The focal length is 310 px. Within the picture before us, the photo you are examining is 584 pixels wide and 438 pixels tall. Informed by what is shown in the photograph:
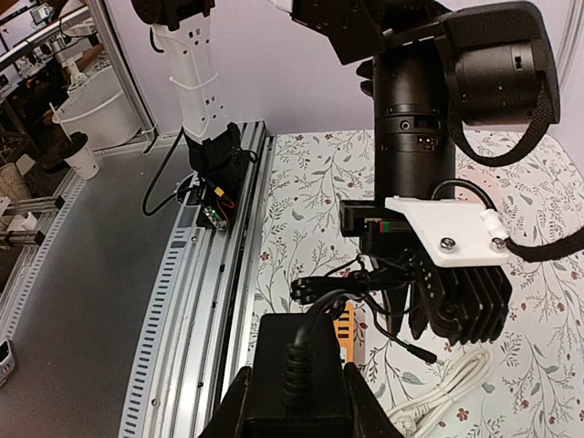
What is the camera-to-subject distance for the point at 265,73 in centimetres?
62.1

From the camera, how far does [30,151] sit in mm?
2409

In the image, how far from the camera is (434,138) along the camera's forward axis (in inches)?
6.77

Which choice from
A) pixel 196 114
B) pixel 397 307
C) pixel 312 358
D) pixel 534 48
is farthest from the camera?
pixel 196 114

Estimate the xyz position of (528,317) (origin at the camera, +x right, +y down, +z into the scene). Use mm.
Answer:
(341, 144, 346)

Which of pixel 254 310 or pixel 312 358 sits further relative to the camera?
pixel 254 310

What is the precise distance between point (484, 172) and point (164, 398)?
667mm

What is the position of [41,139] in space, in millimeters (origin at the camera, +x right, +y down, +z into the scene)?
(-2679, -831, 2491)

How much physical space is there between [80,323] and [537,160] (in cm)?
96.6

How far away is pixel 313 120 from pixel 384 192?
1.838ft

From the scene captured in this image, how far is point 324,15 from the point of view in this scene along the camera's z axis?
0.159 m

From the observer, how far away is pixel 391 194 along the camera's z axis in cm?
18.7

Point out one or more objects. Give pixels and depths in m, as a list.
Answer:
- black box-shaped plastic plug adapter (297, 350): 0.079 m

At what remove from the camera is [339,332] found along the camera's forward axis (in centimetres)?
35.7

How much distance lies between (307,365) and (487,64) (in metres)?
0.161

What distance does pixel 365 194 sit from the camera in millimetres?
533

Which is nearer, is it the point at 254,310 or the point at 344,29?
the point at 344,29

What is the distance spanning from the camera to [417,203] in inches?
6.03
